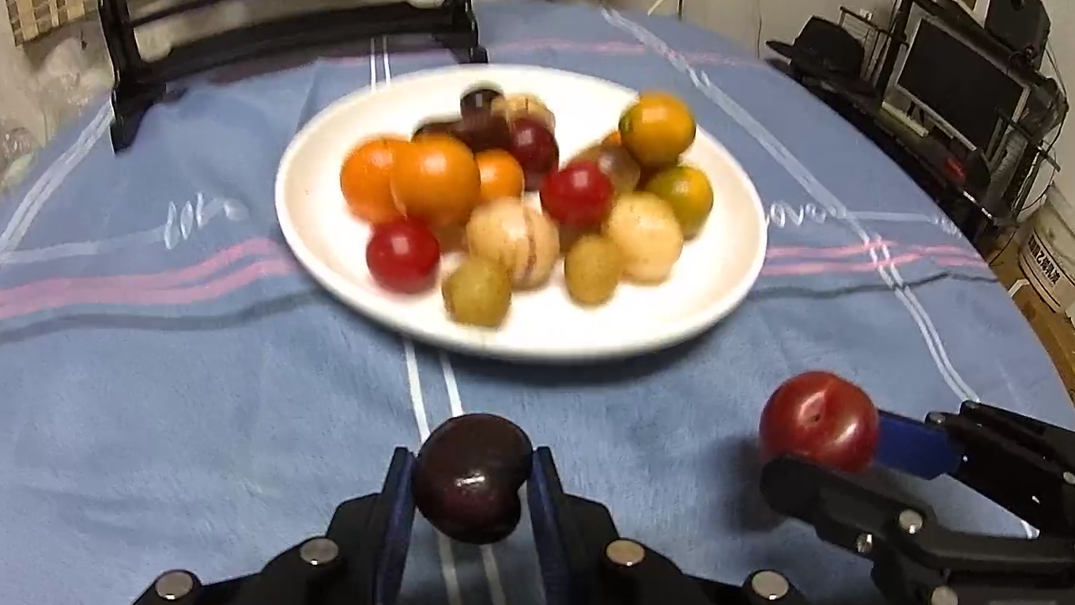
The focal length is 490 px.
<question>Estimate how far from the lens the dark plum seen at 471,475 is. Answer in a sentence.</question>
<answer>Its depth is about 0.105 meters.</answer>
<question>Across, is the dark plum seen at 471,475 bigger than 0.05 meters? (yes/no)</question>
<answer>No.</answer>
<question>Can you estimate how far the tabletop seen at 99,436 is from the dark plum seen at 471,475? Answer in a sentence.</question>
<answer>It's about 0.166 meters.</answer>
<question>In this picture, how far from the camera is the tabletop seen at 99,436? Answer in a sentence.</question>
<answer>It's 0.158 meters away.</answer>
